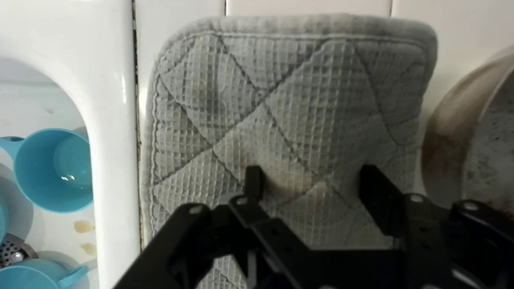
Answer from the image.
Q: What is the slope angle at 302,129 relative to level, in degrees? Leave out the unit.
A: 21
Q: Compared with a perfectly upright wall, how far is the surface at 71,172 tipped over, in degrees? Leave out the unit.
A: 86
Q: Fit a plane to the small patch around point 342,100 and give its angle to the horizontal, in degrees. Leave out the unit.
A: 23
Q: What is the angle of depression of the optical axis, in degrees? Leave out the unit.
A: 81
